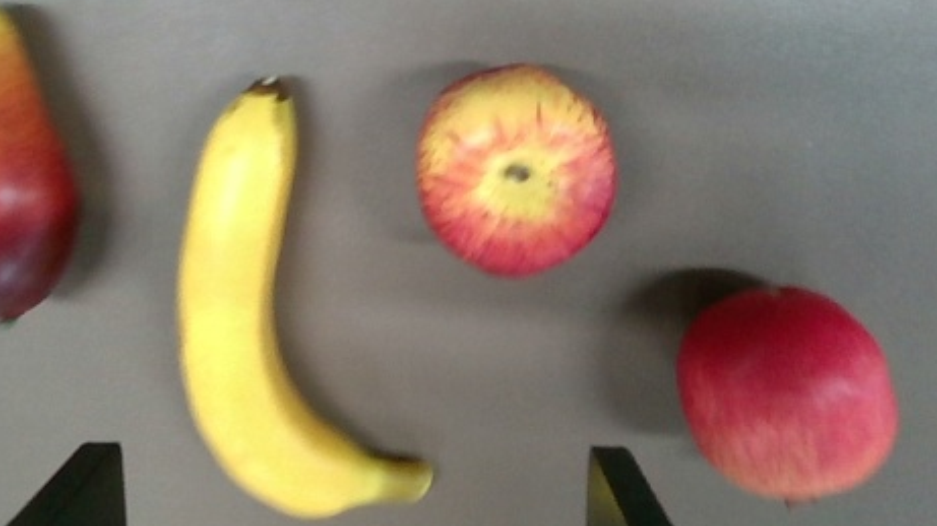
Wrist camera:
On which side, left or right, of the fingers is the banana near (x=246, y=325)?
left

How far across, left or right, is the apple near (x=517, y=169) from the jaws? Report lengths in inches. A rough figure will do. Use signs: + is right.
+2

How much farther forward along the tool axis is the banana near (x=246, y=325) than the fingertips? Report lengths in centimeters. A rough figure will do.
14

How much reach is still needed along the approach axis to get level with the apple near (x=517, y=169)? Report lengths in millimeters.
102

